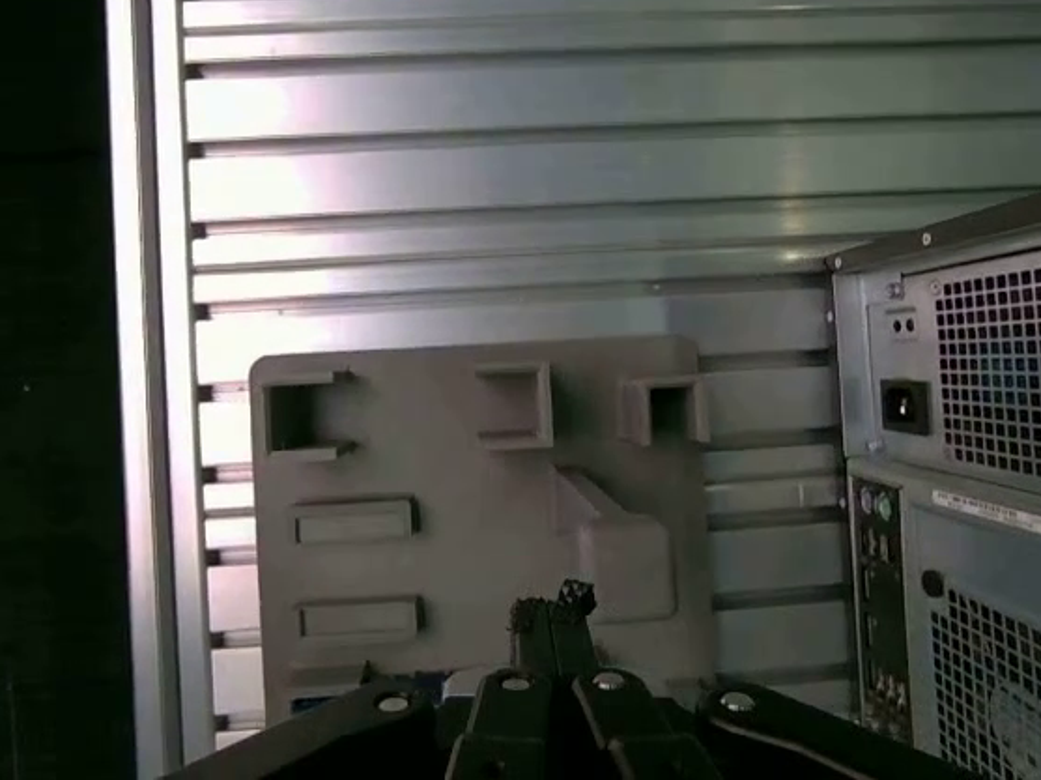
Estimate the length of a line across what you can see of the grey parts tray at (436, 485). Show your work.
Physical size ≈ 21.5 cm
Edges: (258, 538), (703, 516)
Apparent size = √((703 - 258)² + (538 - 516)²) = 446 px
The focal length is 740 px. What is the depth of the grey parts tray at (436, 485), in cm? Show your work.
Distance = focal length · physical size / apparent size = 740 · 21.5 / 446 = 35.7 cm
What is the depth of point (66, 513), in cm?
113.4
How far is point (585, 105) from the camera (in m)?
0.373
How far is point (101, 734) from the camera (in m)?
1.121
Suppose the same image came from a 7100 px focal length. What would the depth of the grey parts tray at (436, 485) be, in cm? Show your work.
Distance = focal length · physical size / apparent size = 7100 · 21.5 / 446 = 342.3 cm
